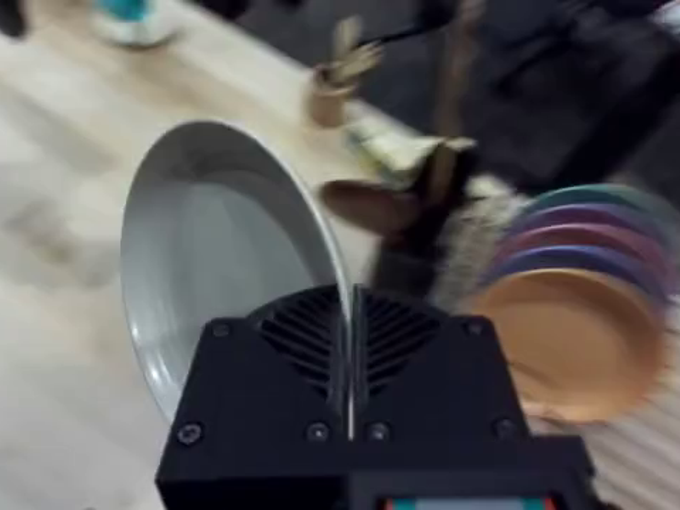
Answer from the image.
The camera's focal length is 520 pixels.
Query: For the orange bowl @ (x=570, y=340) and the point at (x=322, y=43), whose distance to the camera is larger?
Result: The point at (x=322, y=43), it's more distant.
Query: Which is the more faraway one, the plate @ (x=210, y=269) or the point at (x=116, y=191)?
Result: It's the point at (x=116, y=191).
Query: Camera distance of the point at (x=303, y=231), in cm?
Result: Close to 21.2 centimeters.
